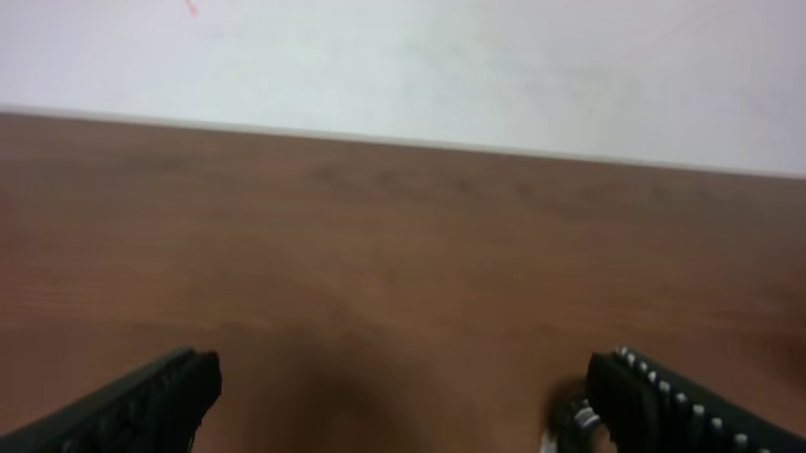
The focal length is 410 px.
Input: Work out how much the end effector should move sideways and vertically to point at the coil seen at (568, 425). Reply in plain English.
Output: Adjust 0.132 metres to the right and 0.218 metres down.
Input: How far in the gripper's pointing direction does the coil seen at (568, 425) lie beyond the fingertips? Reply in plain English.
Output: It's 0.154 metres.
